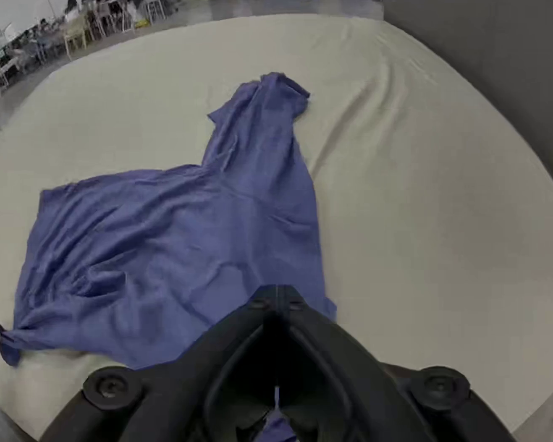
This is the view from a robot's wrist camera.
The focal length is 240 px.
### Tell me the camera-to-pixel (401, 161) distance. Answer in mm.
336

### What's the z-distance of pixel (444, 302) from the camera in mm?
228

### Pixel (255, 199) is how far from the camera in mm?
288

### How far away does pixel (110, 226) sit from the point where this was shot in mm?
281

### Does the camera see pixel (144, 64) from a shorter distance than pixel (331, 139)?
No

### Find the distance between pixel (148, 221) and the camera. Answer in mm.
284

